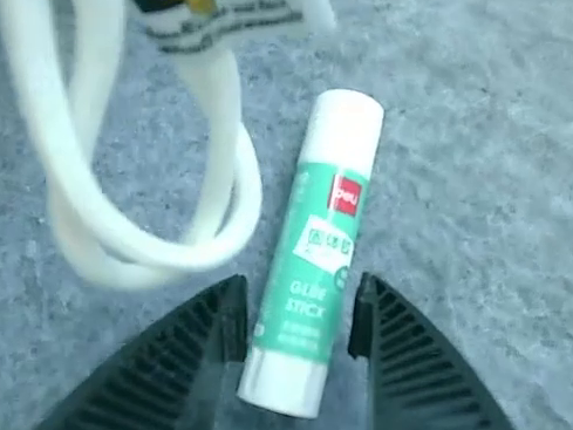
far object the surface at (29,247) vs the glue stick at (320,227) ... The surface at (29,247)
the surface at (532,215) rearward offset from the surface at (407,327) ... 1.3 in
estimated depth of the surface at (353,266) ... 5.6 in
